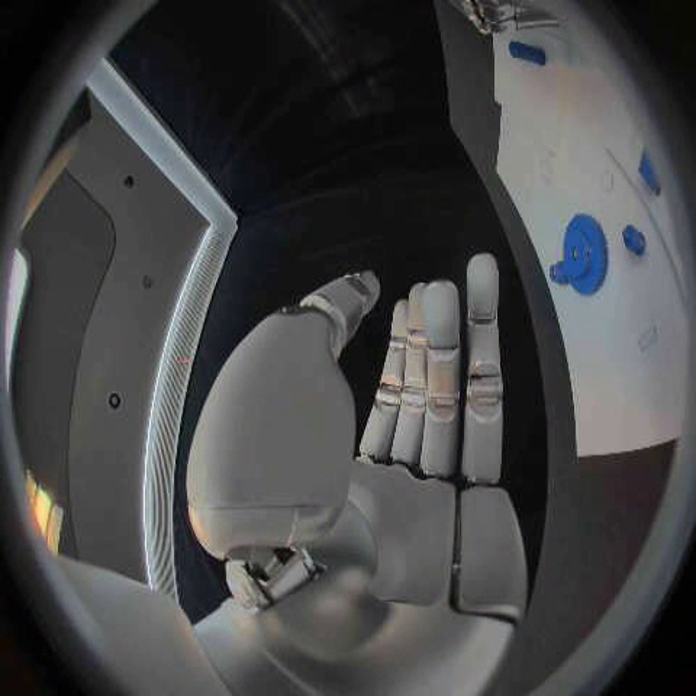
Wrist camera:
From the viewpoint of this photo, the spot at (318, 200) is 96.0 cm away.
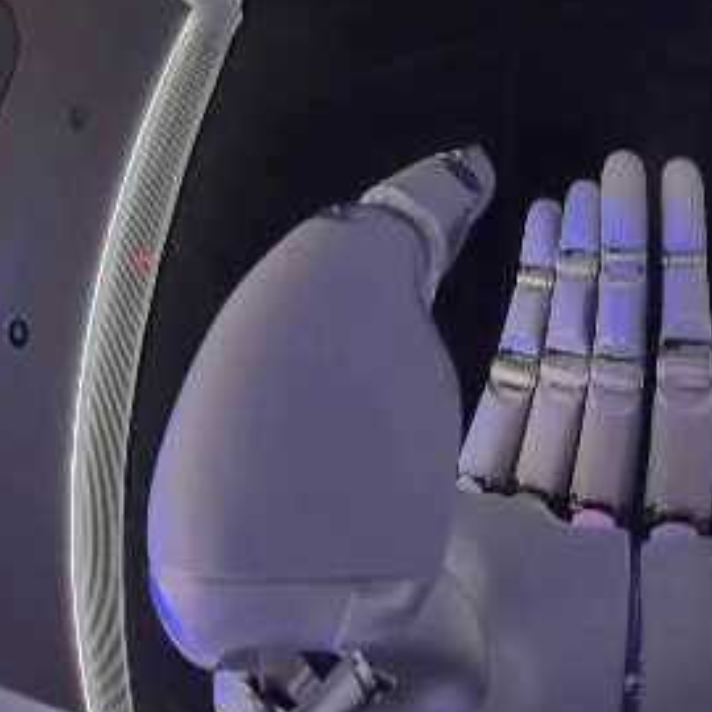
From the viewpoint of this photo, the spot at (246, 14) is 137.1 cm away.
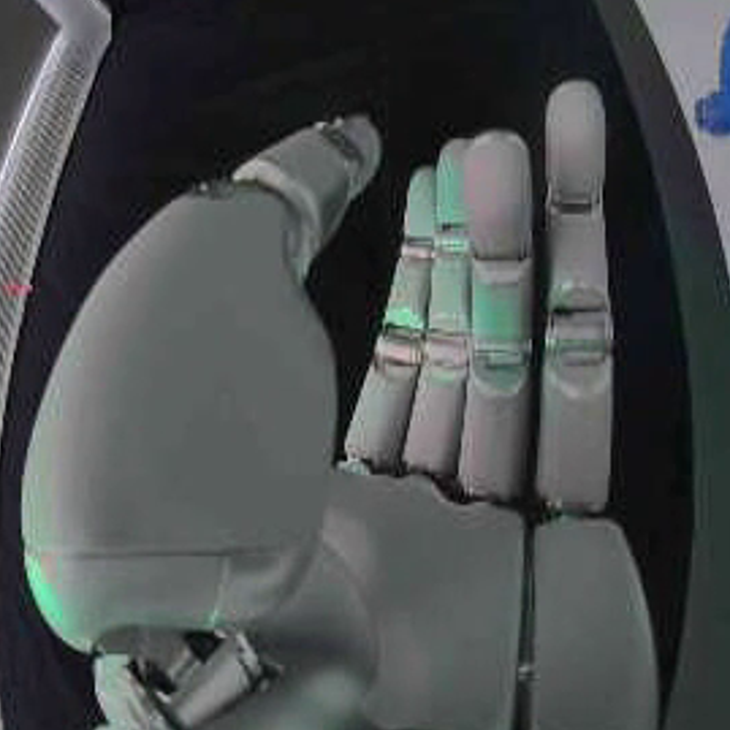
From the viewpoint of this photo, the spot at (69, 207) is 95.7 cm away.
